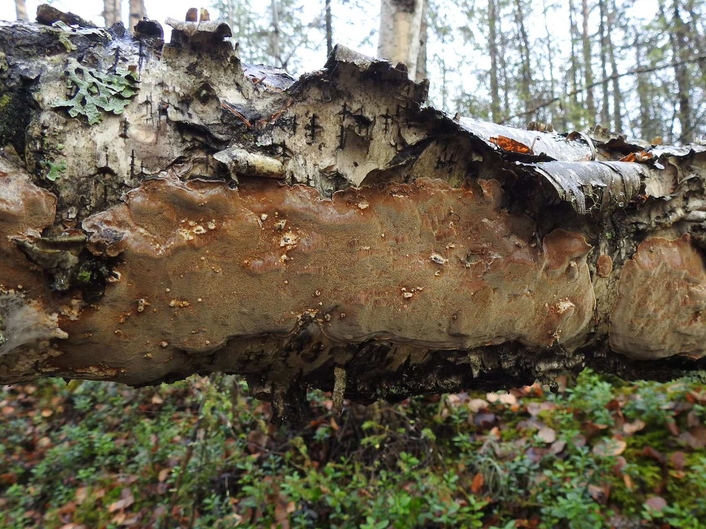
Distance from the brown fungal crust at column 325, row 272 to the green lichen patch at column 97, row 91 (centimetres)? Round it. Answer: 15 cm
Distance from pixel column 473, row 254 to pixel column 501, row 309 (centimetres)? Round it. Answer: 4 cm
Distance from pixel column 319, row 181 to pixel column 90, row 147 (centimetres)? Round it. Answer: 11 cm
